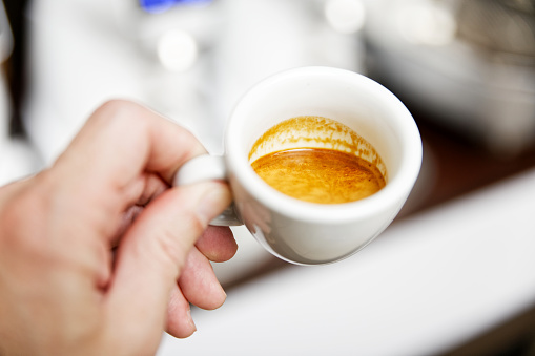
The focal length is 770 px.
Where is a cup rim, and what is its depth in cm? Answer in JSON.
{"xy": [315, 209], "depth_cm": 23.4}
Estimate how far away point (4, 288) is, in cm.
23.2
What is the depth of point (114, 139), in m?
0.253
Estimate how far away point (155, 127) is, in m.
0.273
